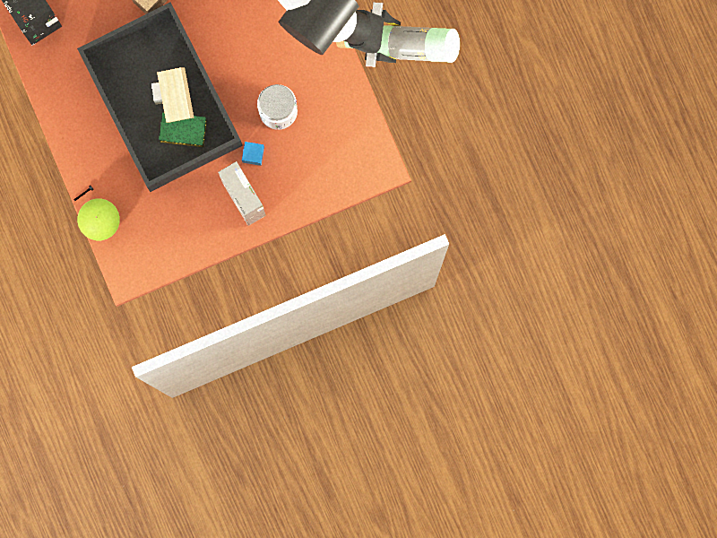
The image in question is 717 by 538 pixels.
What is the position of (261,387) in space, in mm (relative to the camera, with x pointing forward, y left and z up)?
(5810, 218, -266)

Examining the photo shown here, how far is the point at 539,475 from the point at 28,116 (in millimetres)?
1410

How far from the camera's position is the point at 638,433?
580.1cm

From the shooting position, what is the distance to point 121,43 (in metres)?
5.029

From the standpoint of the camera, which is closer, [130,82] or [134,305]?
[130,82]

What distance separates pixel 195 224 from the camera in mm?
5000

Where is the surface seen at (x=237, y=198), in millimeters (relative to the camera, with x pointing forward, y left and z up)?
(4823, 226, 131)

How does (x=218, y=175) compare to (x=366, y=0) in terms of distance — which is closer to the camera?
(x=218, y=175)

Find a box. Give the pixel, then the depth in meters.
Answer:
[242,194], 4.823 meters

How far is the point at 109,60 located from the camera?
502.6cm

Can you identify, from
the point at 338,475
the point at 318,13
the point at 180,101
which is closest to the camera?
the point at 318,13

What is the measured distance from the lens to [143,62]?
502.5 centimetres

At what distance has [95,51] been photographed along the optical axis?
5.017 metres

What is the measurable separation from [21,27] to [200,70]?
35.1 centimetres

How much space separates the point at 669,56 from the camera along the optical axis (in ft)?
19.285

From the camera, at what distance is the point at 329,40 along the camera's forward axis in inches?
174.48

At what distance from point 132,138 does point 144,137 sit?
2.4 centimetres

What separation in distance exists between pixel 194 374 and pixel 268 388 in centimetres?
43.3

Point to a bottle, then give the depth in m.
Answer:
[418, 43], 4.655 m
